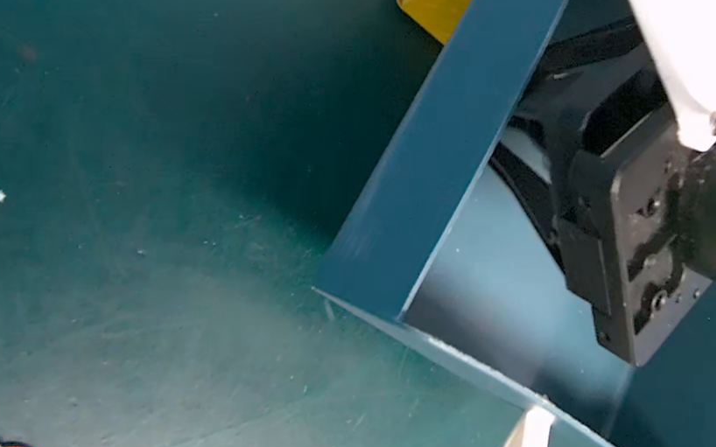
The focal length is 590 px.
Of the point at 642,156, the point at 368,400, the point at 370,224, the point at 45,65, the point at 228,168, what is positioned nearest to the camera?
the point at 642,156

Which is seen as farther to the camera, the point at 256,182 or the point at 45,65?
the point at 256,182

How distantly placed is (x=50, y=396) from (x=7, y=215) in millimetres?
56

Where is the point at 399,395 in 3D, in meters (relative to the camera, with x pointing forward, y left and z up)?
(0.287, -0.022, -0.074)

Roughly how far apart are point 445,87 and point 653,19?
3.40 inches

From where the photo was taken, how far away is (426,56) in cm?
29.3

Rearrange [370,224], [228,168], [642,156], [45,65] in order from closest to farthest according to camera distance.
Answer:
[642,156] < [370,224] < [45,65] < [228,168]

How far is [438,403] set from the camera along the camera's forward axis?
11.74 inches

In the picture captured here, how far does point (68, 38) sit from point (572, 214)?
0.18 m

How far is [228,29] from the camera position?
0.807ft

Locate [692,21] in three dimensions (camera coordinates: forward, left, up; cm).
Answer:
(11.4, -7.4, 4.1)

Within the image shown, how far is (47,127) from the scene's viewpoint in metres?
0.22

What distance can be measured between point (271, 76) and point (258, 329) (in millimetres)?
96

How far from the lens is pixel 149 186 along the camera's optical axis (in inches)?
9.22

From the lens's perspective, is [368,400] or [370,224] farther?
[368,400]

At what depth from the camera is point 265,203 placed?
25.5 cm

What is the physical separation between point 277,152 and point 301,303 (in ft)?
0.20

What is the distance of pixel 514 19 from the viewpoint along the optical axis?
18.0 cm

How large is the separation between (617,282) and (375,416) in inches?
6.32

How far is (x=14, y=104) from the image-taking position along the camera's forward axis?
8.46 inches

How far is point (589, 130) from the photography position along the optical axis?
151 millimetres

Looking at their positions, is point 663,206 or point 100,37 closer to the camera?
point 663,206

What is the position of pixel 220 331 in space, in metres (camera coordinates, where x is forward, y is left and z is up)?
(0.248, 0.049, -0.037)
